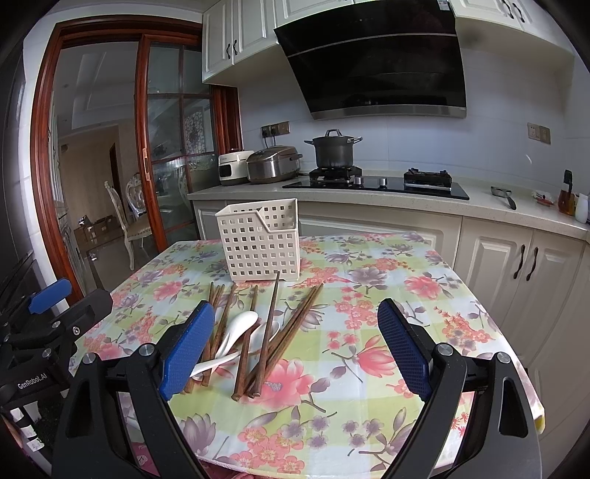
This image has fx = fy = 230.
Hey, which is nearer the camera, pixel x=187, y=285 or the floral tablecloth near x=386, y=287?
floral tablecloth near x=386, y=287
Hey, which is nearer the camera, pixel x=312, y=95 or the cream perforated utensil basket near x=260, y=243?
cream perforated utensil basket near x=260, y=243
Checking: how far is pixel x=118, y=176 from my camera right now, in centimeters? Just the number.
393.8
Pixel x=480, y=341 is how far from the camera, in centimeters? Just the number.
22.5
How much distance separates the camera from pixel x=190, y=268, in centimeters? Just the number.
53.4
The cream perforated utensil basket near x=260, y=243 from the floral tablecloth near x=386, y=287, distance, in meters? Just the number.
0.248
